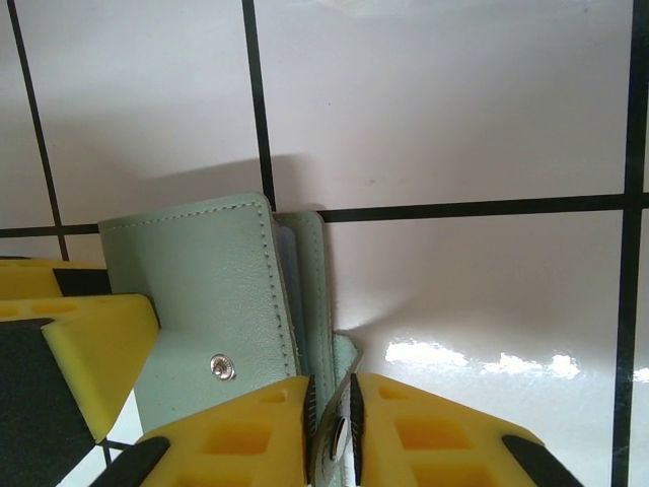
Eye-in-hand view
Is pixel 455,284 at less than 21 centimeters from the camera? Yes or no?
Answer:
Yes
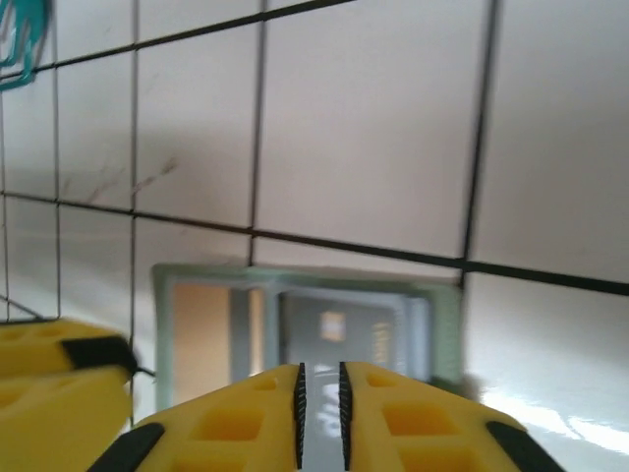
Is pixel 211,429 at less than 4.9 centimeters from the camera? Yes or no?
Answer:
No
